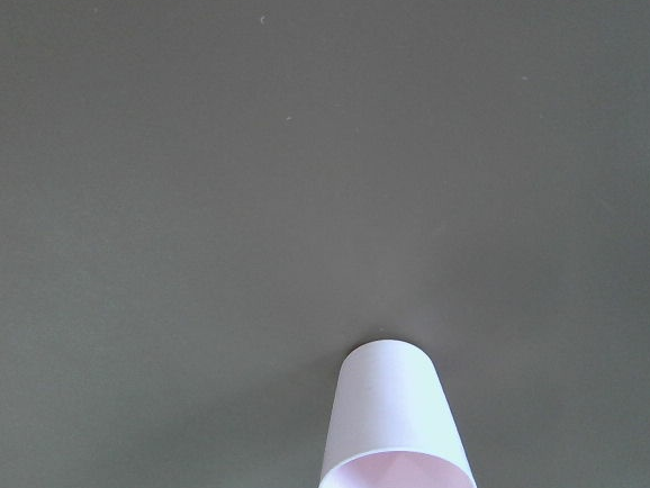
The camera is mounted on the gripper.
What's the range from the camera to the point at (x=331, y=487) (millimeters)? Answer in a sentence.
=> Along the camera's viewing axis, the point at (x=331, y=487) is 269 mm out.
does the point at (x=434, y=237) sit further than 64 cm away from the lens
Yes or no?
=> No
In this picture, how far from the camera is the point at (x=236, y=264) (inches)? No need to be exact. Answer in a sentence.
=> The depth of the point at (x=236, y=264) is 11 in.
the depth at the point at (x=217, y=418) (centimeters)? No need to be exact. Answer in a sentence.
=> The range from the camera to the point at (x=217, y=418) is 35 cm.
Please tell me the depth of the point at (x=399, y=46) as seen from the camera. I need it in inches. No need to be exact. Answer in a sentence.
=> In this image, the depth of the point at (x=399, y=46) is roughly 9 in.
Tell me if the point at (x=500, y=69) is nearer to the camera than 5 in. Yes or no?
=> No
